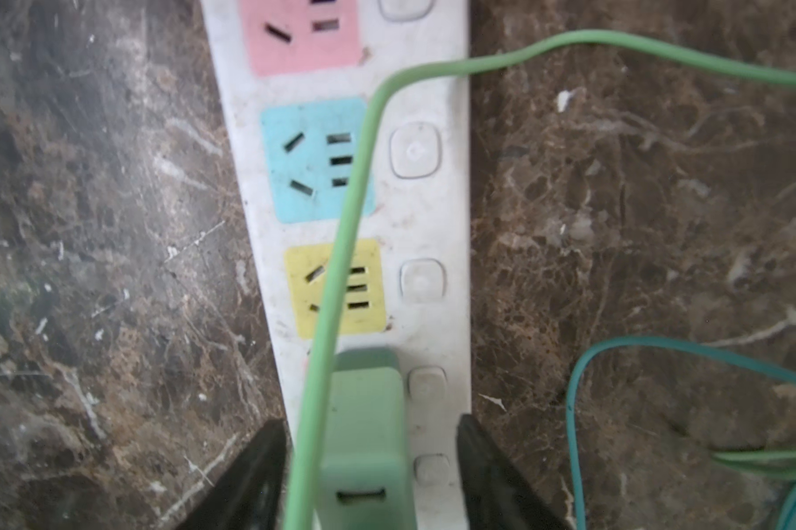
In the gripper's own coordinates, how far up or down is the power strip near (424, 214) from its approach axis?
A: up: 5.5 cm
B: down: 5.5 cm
A
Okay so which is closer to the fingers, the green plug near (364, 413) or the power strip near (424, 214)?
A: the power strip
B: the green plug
B
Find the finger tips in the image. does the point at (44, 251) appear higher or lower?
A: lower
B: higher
B
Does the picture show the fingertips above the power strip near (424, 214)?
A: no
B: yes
A
